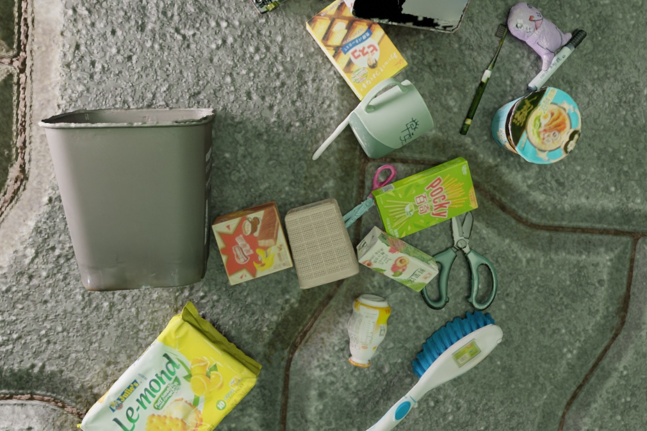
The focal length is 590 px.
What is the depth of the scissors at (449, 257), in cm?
95.8
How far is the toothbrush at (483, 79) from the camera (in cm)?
93.4
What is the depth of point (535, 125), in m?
0.845
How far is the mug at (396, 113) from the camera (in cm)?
86.8
